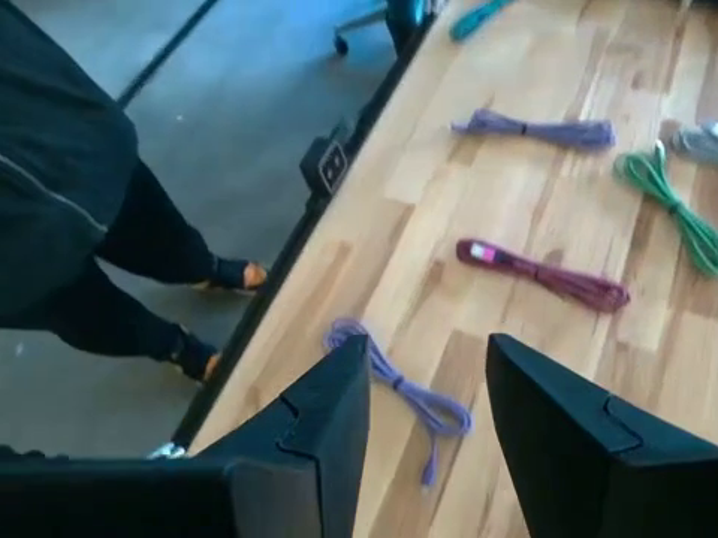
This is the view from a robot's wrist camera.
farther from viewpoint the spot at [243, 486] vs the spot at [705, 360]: the spot at [705, 360]
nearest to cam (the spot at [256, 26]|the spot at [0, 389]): the spot at [0, 389]
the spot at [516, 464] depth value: 8.4 cm
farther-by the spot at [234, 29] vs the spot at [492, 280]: 163.1 cm
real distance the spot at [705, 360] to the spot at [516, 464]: 42.5 cm
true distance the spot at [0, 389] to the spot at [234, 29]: 160.8 cm
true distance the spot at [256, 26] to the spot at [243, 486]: 235.0 cm
